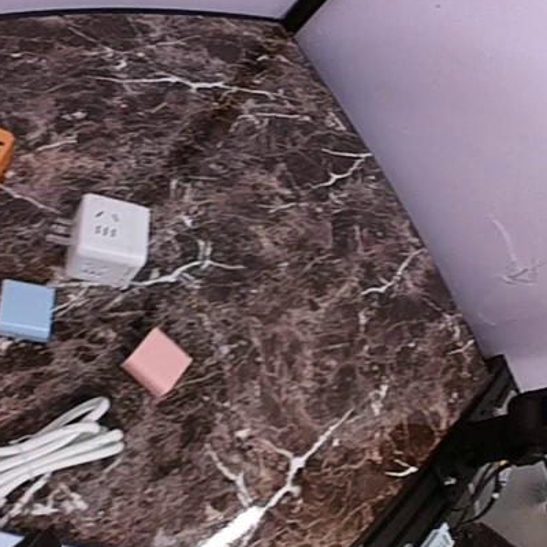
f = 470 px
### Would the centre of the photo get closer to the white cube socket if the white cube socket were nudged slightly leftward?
no

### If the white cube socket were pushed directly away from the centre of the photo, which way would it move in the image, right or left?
left

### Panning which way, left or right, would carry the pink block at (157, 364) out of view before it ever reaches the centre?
right

